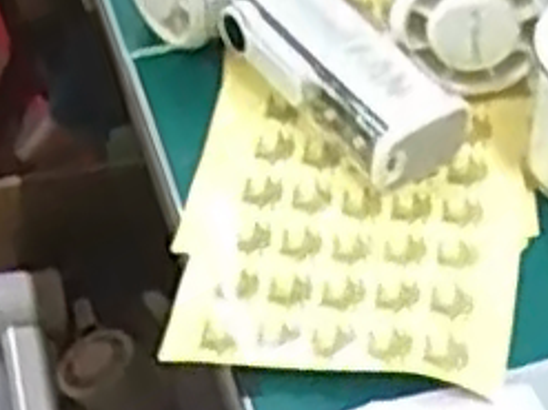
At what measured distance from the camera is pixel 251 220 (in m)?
0.430

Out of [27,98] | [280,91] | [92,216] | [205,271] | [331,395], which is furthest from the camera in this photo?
[27,98]

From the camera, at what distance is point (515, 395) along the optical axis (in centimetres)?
37.1

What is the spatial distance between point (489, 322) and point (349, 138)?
0.091m

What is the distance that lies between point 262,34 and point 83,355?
0.501 metres

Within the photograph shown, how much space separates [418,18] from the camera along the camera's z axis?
0.447m

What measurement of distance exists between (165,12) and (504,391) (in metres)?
0.202

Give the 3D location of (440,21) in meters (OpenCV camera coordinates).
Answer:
(0.058, -0.064, 0.445)

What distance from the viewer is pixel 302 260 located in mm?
411

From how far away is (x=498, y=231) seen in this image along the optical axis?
41.7 centimetres

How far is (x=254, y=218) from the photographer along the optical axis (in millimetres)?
432

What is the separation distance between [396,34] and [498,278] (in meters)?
0.101

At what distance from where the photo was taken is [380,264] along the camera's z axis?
1.326ft

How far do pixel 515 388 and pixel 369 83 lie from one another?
0.115 metres

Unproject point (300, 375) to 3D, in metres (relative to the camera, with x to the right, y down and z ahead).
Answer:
(0.008, 0.050, 0.372)

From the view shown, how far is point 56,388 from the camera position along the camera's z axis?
0.916 m

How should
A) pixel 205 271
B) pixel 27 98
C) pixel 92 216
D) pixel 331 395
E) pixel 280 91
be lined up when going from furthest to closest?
pixel 27 98 → pixel 92 216 → pixel 280 91 → pixel 205 271 → pixel 331 395

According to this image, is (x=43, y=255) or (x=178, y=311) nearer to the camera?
(x=178, y=311)

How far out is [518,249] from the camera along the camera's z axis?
1.353ft

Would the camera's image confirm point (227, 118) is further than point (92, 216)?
No

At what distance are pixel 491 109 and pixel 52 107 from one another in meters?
0.964

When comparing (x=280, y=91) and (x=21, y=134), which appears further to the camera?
(x=21, y=134)

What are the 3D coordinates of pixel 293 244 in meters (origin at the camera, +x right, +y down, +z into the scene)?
(0.007, 0.013, 0.417)
